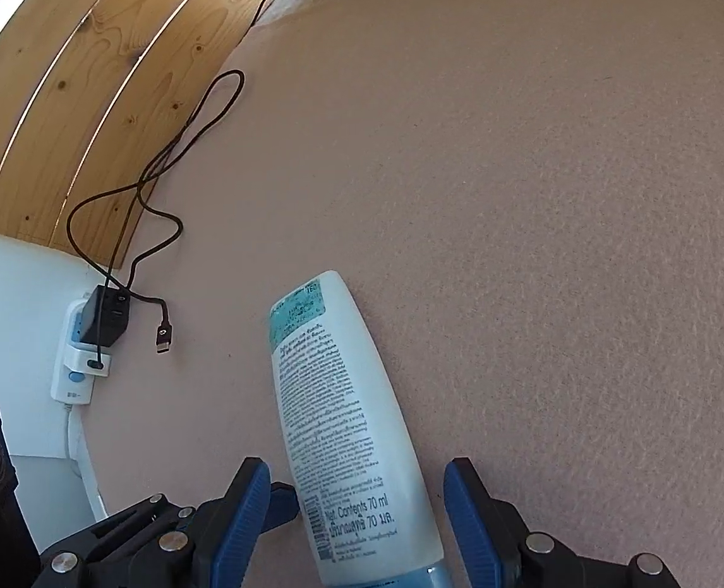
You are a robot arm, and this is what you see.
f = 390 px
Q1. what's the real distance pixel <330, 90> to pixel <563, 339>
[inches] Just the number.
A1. 8.2

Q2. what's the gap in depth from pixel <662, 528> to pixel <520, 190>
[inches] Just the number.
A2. 2.5

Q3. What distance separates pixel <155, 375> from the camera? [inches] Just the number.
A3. 10.9

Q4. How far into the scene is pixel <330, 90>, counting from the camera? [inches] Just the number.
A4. 9.2

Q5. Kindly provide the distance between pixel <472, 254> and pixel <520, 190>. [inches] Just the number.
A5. 1.2

